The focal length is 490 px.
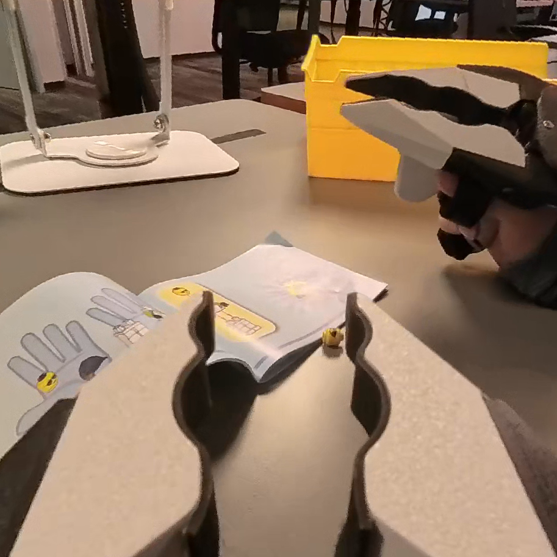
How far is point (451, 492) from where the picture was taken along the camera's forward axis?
0.071m

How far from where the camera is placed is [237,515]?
18.1cm

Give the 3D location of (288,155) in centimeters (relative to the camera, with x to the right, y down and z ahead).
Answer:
(1.2, -13.7, 59.9)

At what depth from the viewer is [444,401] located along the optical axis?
0.091 metres

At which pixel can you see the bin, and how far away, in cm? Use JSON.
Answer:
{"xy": [341, 143], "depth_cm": 50.7}

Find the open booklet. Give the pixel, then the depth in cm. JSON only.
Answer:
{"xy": [57, 352], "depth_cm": 21.7}

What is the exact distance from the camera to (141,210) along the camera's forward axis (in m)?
0.441

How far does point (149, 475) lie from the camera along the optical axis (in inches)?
2.94

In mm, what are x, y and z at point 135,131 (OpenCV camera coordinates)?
(-178, -177, 652)

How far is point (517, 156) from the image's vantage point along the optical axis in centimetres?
27.4

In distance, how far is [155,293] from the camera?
30.2cm

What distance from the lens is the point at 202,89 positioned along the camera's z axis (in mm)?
4201
